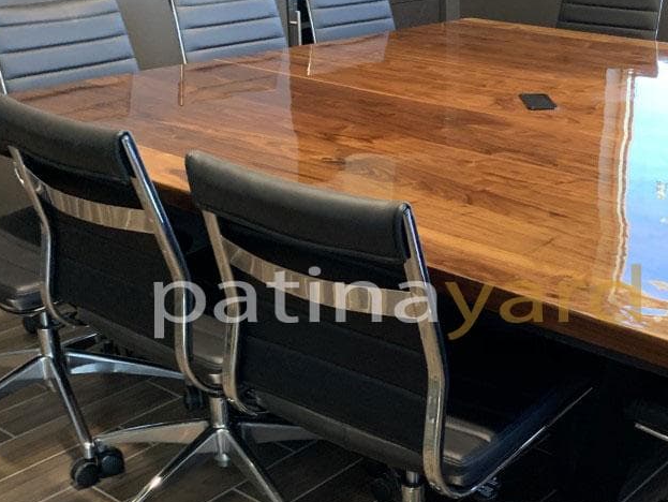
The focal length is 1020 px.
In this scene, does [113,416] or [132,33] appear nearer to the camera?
[113,416]

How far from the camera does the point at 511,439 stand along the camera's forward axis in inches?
67.4

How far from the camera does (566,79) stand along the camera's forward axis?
302 centimetres

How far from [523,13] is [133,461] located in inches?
149

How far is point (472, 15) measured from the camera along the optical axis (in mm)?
5893

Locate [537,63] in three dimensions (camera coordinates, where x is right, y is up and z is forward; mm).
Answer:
(653, 601, 3254)

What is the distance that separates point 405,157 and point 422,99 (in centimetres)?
57

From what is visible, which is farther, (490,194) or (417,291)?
(490,194)

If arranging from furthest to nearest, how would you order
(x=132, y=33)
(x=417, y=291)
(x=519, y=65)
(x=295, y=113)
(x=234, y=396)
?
(x=132, y=33) > (x=519, y=65) > (x=295, y=113) > (x=234, y=396) > (x=417, y=291)

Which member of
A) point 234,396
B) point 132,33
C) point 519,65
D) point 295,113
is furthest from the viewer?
point 132,33

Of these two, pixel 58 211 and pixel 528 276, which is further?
pixel 58 211

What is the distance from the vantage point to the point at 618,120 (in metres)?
2.55

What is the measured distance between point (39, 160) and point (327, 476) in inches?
39.9

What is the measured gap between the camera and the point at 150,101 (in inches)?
113

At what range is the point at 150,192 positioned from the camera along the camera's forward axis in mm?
1893

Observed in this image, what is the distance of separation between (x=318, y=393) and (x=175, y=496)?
857 millimetres

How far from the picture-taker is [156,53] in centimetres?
456

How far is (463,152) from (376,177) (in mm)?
267

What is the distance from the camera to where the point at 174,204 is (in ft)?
7.07

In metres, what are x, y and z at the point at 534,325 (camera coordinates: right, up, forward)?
(0.32, -0.12, 1.59)

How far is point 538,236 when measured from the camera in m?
1.80

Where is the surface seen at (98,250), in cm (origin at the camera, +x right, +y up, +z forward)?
(-46, 0, 212)

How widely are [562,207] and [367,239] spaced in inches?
24.3
